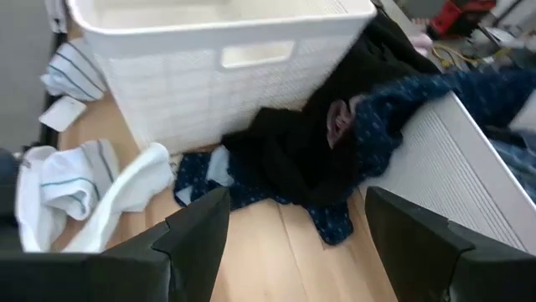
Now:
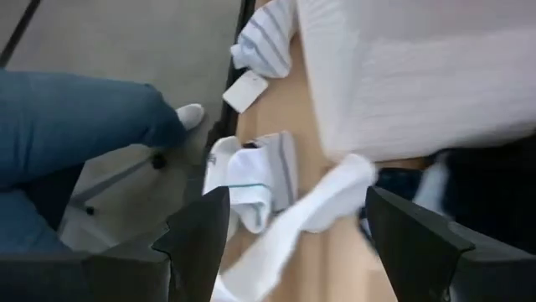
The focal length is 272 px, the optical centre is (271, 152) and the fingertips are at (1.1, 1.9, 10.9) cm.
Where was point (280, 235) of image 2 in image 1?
[100, 214]
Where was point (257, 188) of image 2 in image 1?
[77, 182]
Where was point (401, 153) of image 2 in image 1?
[195, 142]
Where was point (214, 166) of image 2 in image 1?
[29, 170]
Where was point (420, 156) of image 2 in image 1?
[212, 143]
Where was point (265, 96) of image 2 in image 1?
[84, 117]
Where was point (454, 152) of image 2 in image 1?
[227, 135]
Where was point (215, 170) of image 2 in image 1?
[31, 173]
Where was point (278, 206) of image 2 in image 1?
[101, 194]
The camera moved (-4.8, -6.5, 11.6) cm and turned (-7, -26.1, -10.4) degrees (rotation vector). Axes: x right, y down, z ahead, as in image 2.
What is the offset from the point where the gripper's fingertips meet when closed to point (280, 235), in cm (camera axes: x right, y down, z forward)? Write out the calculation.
Same point in image 1: (100, 214)
Lens distortion: small
Without the rotation = (100, 214) rotated by (7, 26.1, 10.4) degrees = (239, 156)
Shift in y = 156 - 235 = -79 px
Pixels from centre = 156 - 152 = 4 px
Depth = (focal length * move down - pixels from centre * move ahead) / shift = (272 * (-6.5) - 4 * 11.6) / (-79) = (-1768 - 46.4) / (-79) = -1814.4 / (-79) = 23.0 cm
Right of the camera = (x - centre x) * depth / focal length = (280 - 271) * 23.0 / 272 = 0.8 cm
Down from the camera = (y - centre y) * depth / focal length = (235 - 152) * 23.0 / 272 = 7.0 cm
Offset = (right, down, depth) - fingertips = (0.8, 7.0, 23.0) - (1.1, 1.9, 10.9) = (-0.3, 5.1, 12.1) cm
Between the fingers? no
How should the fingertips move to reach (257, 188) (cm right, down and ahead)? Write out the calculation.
Same point in image 1: (77, 182)
Lens distortion: small
Without the rotation = (77, 182) rotated by (7, 26.1, 10.4) degrees = (227, 127)
Shift in y = 127 - 188 = -61 px
Pixels from centre = 127 - 152 = -25 px
Depth = (focal length * move down - pixels from centre * move ahead) / shift = (272 * (-6.5) - (-25) * 11.6) / (-61) = (-1768 - (-290)) / (-61) = -1478 / (-61) = 24.2 cm
Right of the camera = (x - centre x) * depth / focal length = (257 - 271) * 24.2 / 272 = -1.2 cm
Down from the camera = (y - centre y) * depth / focal length = (188 - 152) * 24.2 / 272 = 3.2 cm
Offset = (right, down, depth) - fingertips = (-1.2, 3.2, 24.2) - (1.1, 1.9, 10.9) = (-2.3, 1.3, 13.3) cm
Between the fingers? no
